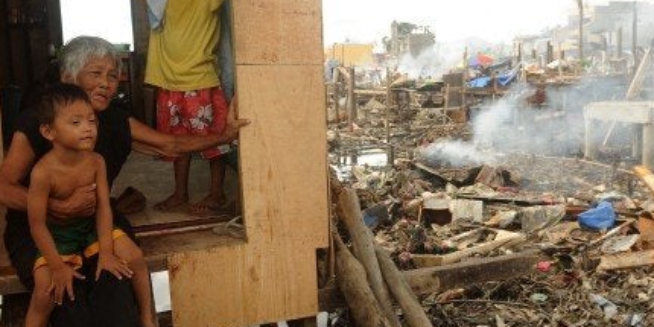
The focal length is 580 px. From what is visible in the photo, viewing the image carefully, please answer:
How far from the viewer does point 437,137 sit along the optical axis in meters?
19.9

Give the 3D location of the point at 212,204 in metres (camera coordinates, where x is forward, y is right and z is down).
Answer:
(3.97, -0.77, 0.27)

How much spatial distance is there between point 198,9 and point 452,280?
246 cm

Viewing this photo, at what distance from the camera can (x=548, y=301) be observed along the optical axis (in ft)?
23.2

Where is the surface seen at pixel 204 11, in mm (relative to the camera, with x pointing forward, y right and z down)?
(3820, -801, -999)

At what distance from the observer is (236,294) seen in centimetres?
330

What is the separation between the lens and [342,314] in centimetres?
735

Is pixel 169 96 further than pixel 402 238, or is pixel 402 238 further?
pixel 402 238

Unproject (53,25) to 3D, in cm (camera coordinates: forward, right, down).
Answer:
(761, -351, -179)

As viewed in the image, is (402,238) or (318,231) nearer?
(318,231)

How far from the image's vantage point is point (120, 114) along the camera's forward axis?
3.43 meters

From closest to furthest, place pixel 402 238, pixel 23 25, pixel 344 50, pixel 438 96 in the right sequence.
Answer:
pixel 23 25 < pixel 402 238 < pixel 438 96 < pixel 344 50

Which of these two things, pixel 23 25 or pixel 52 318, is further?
pixel 23 25

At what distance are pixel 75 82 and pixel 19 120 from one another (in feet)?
1.24

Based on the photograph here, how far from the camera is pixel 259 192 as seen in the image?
10.5ft

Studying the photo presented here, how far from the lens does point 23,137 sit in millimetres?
2838

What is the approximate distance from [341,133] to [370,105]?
7.31m

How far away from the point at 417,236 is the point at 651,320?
12.0ft

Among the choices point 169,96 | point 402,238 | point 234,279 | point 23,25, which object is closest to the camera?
point 234,279

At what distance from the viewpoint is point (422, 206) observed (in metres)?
10.7

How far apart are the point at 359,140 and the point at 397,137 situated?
99.0 inches

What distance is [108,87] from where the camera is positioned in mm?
3195

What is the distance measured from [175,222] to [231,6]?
143cm
